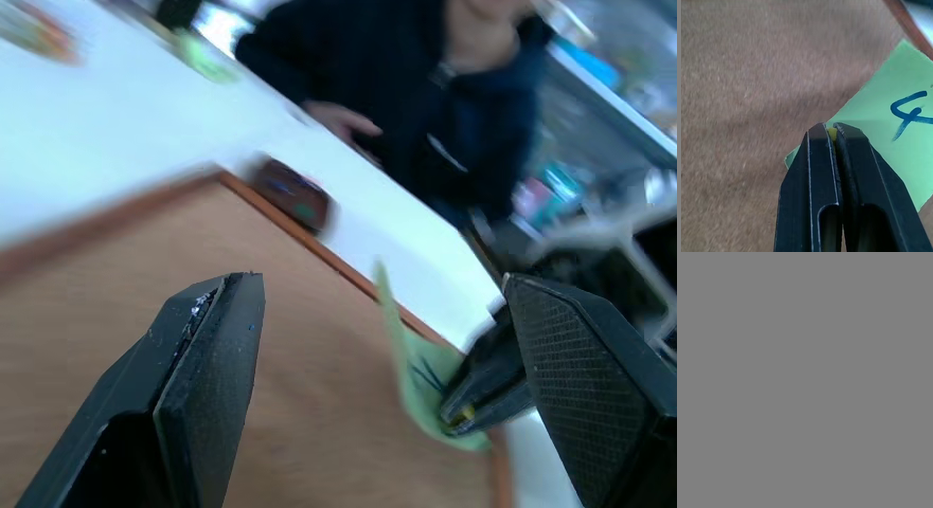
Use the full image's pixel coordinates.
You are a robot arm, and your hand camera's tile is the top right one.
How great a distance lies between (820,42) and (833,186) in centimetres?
19.0

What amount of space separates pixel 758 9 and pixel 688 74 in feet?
0.315

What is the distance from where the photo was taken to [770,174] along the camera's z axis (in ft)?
0.533

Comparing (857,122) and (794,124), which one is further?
(794,124)

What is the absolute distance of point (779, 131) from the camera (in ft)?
0.584

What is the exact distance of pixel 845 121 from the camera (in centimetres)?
11.7

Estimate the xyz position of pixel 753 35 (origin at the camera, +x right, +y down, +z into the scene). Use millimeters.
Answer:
(-47, -79, 216)

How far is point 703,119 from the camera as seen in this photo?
17.0cm

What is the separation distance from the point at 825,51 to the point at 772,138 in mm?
100

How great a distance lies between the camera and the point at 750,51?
0.680 feet

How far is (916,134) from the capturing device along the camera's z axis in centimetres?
10.6

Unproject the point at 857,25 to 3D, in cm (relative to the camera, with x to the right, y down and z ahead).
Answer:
(5.2, -10.2, 25.2)

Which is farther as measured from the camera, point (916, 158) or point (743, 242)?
point (743, 242)

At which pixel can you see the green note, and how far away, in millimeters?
(923,139), 105 millimeters

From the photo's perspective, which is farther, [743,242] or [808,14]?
[808,14]

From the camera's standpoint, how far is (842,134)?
92mm

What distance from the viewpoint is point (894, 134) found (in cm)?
10.9
